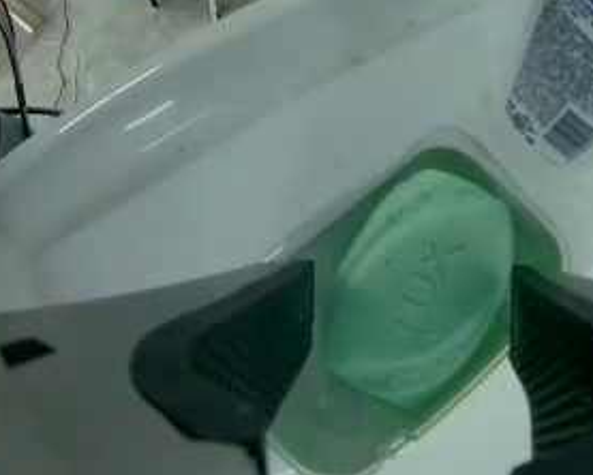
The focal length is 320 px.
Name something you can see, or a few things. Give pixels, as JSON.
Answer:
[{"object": "green soap", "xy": [416, 287]}]

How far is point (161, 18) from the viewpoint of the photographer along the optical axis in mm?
1206

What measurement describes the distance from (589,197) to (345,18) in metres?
0.163

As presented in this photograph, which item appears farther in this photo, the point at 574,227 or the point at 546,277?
the point at 574,227

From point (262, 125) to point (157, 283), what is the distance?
9.6cm

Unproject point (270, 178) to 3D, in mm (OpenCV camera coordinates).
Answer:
(-13, -28, 164)

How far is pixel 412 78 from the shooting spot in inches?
5.69

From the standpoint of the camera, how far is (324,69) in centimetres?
15.9

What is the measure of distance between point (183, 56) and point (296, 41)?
0.195ft

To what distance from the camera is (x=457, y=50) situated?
137mm

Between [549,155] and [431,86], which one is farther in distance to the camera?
[431,86]

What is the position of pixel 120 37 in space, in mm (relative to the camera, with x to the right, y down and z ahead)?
(-830, -773, 1261)

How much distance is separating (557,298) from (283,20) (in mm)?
169

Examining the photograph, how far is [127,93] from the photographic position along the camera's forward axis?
0.159m

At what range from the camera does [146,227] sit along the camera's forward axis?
18.1 centimetres

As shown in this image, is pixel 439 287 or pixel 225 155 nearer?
pixel 439 287

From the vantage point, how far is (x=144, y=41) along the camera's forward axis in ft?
3.969

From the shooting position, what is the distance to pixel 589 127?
7.4cm
